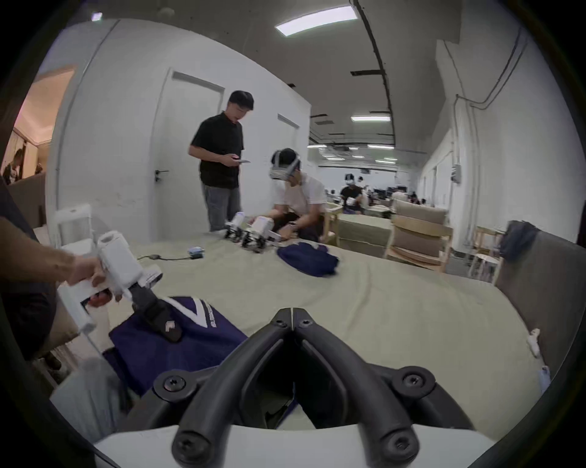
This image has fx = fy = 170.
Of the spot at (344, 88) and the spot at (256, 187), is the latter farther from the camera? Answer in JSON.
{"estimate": false}
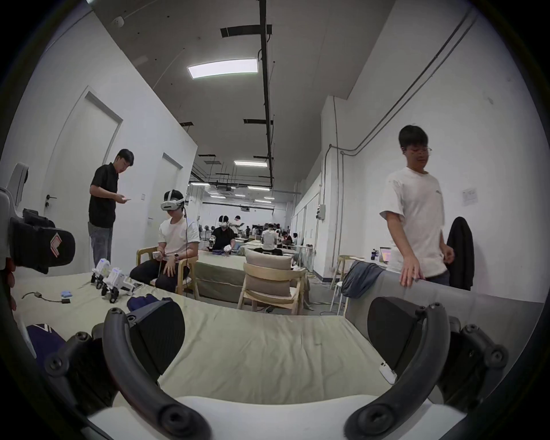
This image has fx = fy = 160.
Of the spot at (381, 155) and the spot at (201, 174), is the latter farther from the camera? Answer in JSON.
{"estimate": true}
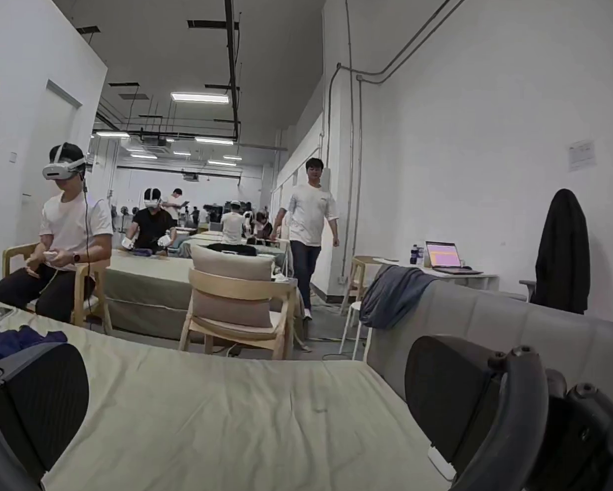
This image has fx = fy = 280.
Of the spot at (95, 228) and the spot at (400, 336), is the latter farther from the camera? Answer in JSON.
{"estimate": false}
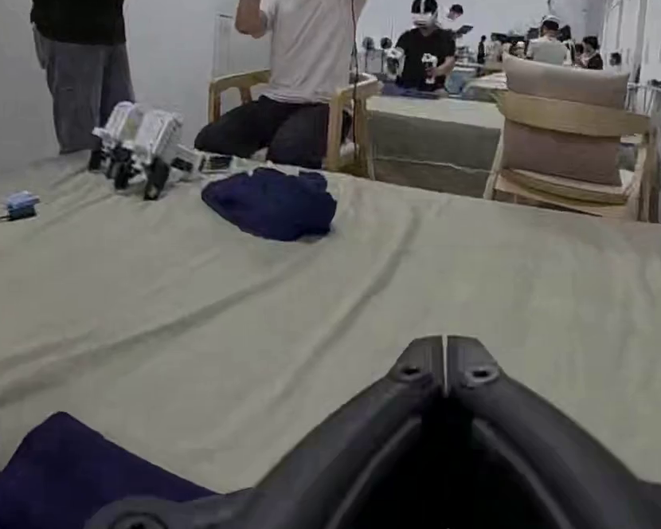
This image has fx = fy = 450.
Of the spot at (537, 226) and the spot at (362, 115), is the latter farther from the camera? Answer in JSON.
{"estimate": true}
